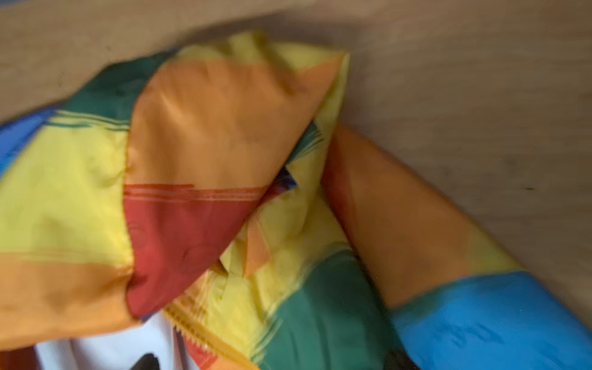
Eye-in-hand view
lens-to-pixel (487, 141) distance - 6.8 inches.
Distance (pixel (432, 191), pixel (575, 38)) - 4.2 inches.
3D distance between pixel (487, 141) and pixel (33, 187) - 8.8 inches.
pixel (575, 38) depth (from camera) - 6.9 inches.
